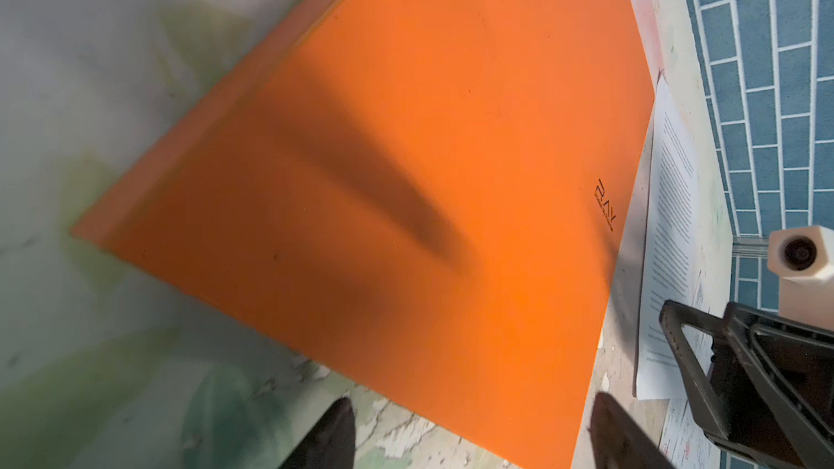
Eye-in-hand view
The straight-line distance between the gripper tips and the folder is 5.6 cm.
